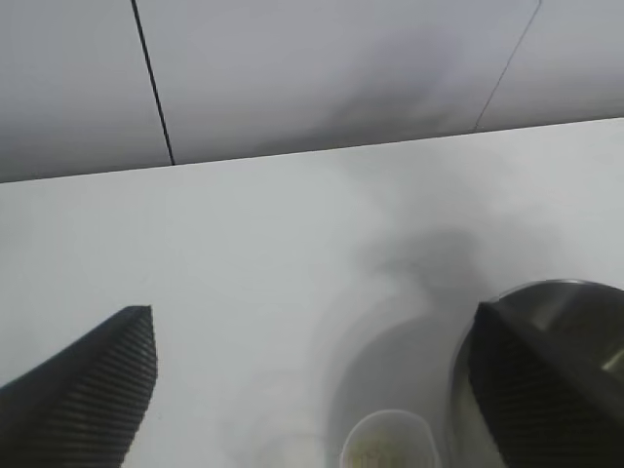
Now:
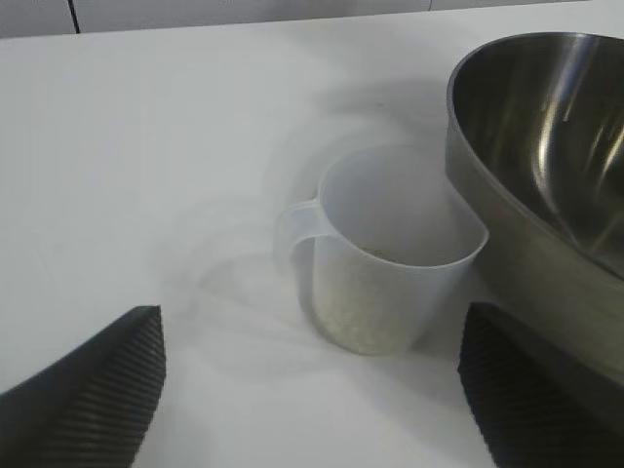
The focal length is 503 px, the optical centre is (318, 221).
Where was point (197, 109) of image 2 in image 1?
[257, 262]
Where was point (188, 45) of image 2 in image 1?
[252, 175]
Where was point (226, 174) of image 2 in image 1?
[276, 341]
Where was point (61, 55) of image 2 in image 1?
[149, 187]
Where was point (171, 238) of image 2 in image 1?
[232, 411]
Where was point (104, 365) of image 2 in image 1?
on the gripper
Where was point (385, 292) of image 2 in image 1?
out of view
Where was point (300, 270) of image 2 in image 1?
[324, 450]
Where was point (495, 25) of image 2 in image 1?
[534, 149]
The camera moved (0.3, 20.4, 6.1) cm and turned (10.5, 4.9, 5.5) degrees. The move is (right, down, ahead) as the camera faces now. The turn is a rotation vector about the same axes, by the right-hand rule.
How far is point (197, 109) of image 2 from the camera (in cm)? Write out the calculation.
Match in image 1: (257, 262)
Lens distortion: small
With the camera's turn undone = (257, 262) rotated by (-10.5, -4.9, -5.5) degrees = (219, 367)
Shift in y = 367 - 109 = 258 px
Pixels from centre = 367 - 221 = 146 px
Depth = (focal length * move down - pixels from centre * move ahead) / shift = (503 * 20.4 - 146 * 6.1) / 258 = (10261.2 - 890.6) / 258 = 9370.6 / 258 = 36.3 cm
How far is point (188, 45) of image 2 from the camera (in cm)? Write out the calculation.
Match in image 1: (252, 175)
Lens distortion: small
With the camera's turn undone = (252, 175) rotated by (-10.5, -4.9, -5.5) degrees = (208, 276)
Shift in y = 276 - 45 = 231 px
Pixels from centre = 276 - 221 = 55 px
Depth = (focal length * move down - pixels from centre * move ahead) / shift = (503 * 20.4 - 55 * 6.1) / 231 = (10261.2 - 335.5) / 231 = 9925.7 / 231 = 43.0 cm
